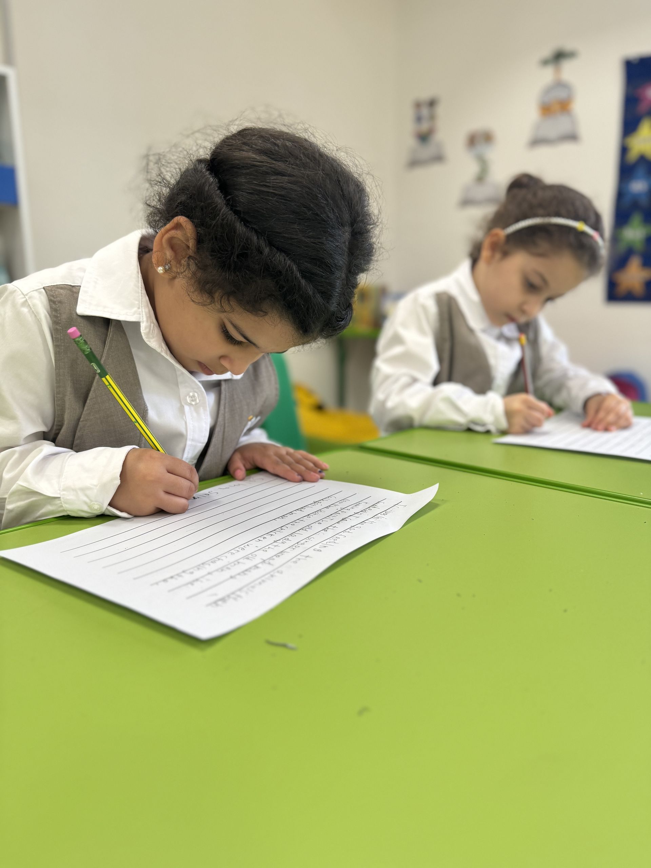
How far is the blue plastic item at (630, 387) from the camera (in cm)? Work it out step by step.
Edge pixels: (618, 370), (644, 401)
Physical size ≈ 15.3 cm
Apparent size = √((644 - 618)² + (401 - 370)²) = 40 px
Focal length ≈ 600 px
Distance = focal length · physical size / apparent size = 600 · 15.3 / 40 = 229.5 cm
